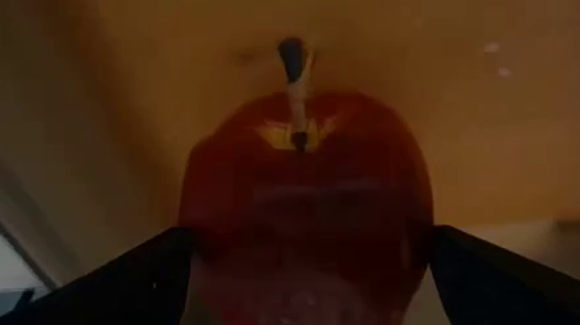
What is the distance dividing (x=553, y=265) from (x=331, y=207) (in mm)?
97

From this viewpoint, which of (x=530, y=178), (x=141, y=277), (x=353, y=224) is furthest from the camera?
(x=530, y=178)

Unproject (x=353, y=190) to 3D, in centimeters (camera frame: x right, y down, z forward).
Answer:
(1.5, 0.7, 9.9)

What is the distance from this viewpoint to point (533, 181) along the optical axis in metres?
0.16

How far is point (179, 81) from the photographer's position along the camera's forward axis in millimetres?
154

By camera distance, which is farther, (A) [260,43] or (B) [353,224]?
(A) [260,43]

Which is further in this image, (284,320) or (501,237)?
(501,237)

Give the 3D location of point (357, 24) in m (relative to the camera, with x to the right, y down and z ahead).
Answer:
(0.021, -0.043, 0.135)

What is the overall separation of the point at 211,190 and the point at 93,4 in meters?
0.08

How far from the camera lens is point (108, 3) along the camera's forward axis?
0.460ft

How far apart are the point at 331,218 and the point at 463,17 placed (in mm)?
77

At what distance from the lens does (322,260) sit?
9.9 cm

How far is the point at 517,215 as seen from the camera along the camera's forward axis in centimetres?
16.4

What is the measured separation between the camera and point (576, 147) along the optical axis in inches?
5.76

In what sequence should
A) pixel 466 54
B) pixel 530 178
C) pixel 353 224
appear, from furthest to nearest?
pixel 530 178 → pixel 466 54 → pixel 353 224

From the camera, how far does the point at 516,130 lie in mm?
147

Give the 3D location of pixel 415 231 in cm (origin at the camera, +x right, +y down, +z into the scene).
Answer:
(3.0, 1.7, 10.2)

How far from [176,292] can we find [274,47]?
0.09m

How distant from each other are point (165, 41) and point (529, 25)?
0.12 metres

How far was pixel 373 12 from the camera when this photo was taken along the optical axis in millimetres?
132

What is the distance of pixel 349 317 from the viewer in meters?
0.10

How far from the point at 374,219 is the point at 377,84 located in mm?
62
